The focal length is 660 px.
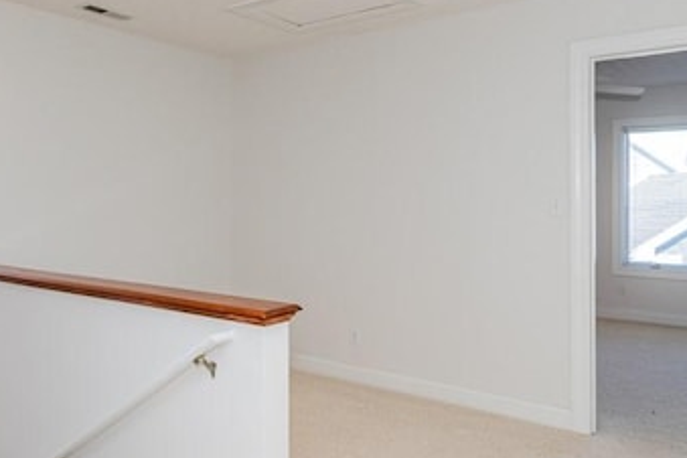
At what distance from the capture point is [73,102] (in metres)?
3.99

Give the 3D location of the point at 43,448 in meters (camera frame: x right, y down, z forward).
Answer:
(-1.40, 1.02, 2.94)

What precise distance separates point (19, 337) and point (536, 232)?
2.84 metres

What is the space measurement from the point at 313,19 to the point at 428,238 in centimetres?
156

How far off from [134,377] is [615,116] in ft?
20.8

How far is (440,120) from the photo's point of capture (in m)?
4.21

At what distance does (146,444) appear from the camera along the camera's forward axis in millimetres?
2421

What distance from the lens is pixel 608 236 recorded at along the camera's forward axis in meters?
7.52

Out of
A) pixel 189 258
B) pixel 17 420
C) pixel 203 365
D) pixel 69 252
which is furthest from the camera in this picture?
pixel 189 258

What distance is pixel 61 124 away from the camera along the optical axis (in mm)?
3920

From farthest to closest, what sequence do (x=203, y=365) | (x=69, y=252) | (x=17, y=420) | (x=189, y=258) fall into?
(x=189, y=258) → (x=69, y=252) → (x=17, y=420) → (x=203, y=365)

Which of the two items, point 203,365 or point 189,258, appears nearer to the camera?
point 203,365

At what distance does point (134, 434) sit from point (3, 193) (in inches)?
75.3

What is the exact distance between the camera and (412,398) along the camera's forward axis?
169 inches

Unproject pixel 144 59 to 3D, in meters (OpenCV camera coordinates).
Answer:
(-1.41, -1.20, 4.46)

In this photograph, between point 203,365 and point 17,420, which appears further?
point 17,420

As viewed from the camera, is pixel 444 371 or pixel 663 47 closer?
pixel 663 47

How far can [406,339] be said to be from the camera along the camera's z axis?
4.41m

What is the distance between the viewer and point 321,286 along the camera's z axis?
4.81 meters

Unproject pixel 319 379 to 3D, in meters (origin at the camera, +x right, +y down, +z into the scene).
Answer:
(-0.19, 1.07, 4.70)

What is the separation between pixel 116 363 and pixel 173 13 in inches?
89.2

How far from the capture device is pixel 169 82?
4.66m

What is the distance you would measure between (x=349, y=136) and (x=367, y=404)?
1.79 metres
